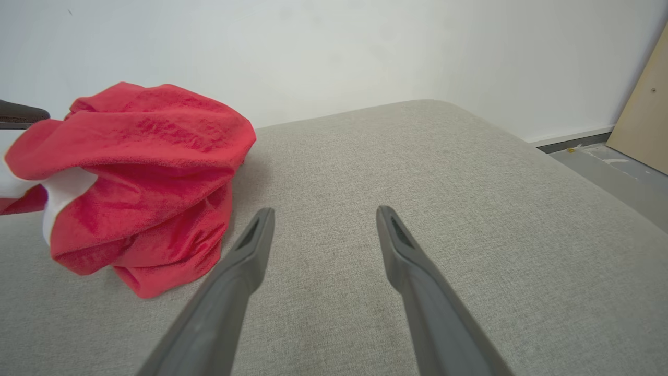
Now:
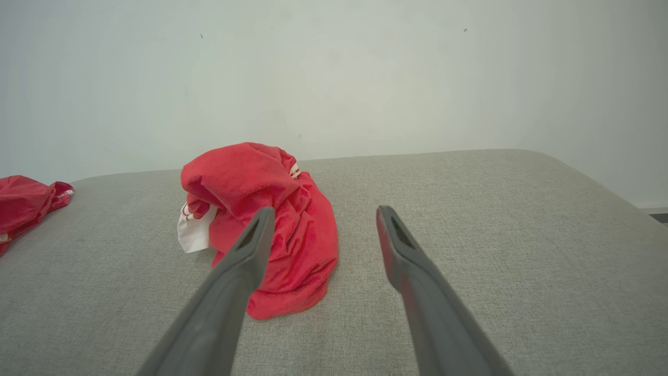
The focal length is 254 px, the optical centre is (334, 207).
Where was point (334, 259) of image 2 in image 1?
[223, 223]
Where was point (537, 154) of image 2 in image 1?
[435, 102]
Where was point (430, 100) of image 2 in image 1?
[337, 61]
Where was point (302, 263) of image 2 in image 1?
[185, 233]
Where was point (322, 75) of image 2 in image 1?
[219, 43]
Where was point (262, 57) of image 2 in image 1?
[145, 28]
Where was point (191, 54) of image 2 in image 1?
[61, 33]
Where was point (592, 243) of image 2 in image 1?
[467, 170]
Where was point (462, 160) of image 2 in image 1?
[366, 115]
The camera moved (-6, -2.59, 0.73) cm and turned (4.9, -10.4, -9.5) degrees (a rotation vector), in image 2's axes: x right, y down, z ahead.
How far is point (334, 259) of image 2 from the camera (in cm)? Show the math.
Match in image 1: (223, 223)
Lens distortion: small
With the camera's turn undone = (223, 223) rotated by (-4.9, 10.4, 9.5) degrees = (271, 229)
Shift in x = 271 - 334 = -63 px
Pixels from centre = 271 - 334 = -63 px
Depth = (focal length × move right - pixels from centre × move ahead) / shift = (254 × (-6) - (-63) × 0.73) / (-63) = (-1524 - (-45.99)) / (-63) = -1478.01 / (-63) = 23.5 cm
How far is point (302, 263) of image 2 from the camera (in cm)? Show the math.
Match in image 1: (185, 233)
Lens distortion: small
With the camera's turn undone = (185, 233) rotated by (-4.9, 10.4, 9.5) degrees = (237, 232)
Shift in x = 237 - 302 = -65 px
Pixels from centre = 237 - 334 = -97 px
Depth = (focal length × move right - pixels from centre × move ahead) / shift = (254 × (-6) - (-97) × 0.73) / (-65) = (-1524 - (-70.81)) / (-65) = -1453.19 / (-65) = 22.4 cm
